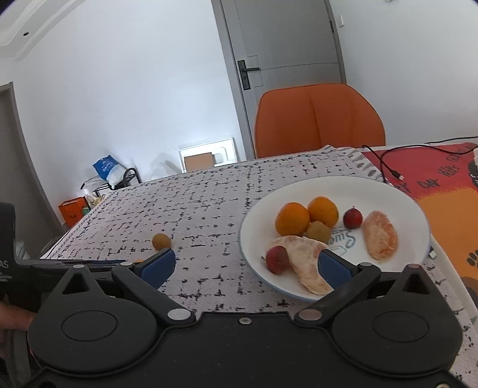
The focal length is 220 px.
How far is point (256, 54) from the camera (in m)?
1.409
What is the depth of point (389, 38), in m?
0.706
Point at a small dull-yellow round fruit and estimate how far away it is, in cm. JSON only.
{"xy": [161, 241], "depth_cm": 28.6}
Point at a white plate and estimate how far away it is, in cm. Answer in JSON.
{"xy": [369, 195], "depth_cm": 26.1}
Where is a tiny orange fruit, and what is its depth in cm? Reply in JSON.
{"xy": [292, 220], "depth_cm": 23.9}
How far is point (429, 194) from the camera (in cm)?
27.6
